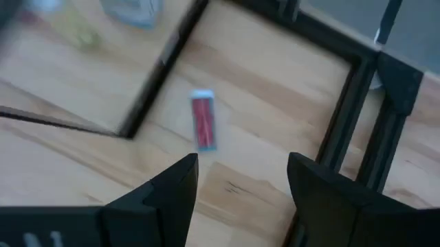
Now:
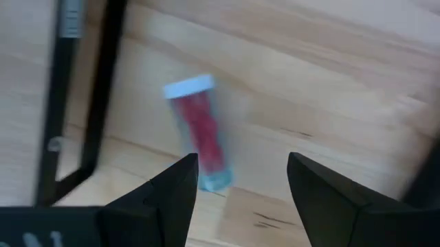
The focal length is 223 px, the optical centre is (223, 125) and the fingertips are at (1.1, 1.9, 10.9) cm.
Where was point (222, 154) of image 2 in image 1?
[213, 138]
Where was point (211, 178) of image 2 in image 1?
[205, 149]
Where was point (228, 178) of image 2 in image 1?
[214, 152]
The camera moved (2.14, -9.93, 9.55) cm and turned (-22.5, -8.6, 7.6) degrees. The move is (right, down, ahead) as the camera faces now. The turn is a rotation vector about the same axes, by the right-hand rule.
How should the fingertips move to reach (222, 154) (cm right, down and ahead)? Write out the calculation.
Match in image 1: (213, 138)
Lens distortion: small
With the camera's turn undone = (213, 138) rotated by (22.5, 8.6, -7.6) degrees = (243, 46)
Parallax in y = 46 - 154 = -108 px
Pixels from centre = 46 - 125 = -79 px
Depth = (focal length × move down - pixels from centre × move ahead) / parallax = (223 × (-9.93) - (-79) × 9.55) / (-108) = (-2214.39 - (-754.45)) / (-108) = -1459.94 / (-108) = 13.5 cm
Right of the camera = (x - centre x) × depth / focal length = (222 - 223) × 13.5 / 223 = -0.1 cm
Down from the camera = (y - centre y) × depth / focal length = (154 - 125) × 13.5 / 223 = 1.8 cm
From the fingertips = (right, down, depth) - fingertips = (-0.1, 1.8, 13.5) - (1.1, 1.9, 10.9) = (-1.2, -0.1, 2.6) cm
Between the fingers? no
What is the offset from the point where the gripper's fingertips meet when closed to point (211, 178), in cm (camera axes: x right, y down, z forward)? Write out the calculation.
Match in image 1: (205, 149)
Lens distortion: small
With the camera's turn undone = (205, 149) rotated by (22.5, 8.6, -7.6) degrees = (236, 60)
Parallax in y = 60 - 178 = -118 px
Pixels from centre = 60 - 125 = -65 px
Depth = (focal length × move down - pixels from centre × move ahead) / parallax = (223 × (-9.93) - (-65) × 9.55) / (-118) = (-2214.39 - (-620.75)) / (-118) = -1593.64 / (-118) = 13.5 cm
Right of the camera = (x - centre x) × depth / focal length = (211 - 223) × 13.5 / 223 = -0.7 cm
Down from the camera = (y - centre y) × depth / focal length = (178 - 125) × 13.5 / 223 = 3.2 cm
From the fingertips = (right, down, depth) - fingertips = (-0.7, 3.2, 13.5) - (1.1, 1.9, 10.9) = (-1.8, 1.3, 2.6) cm
Between the fingers? no
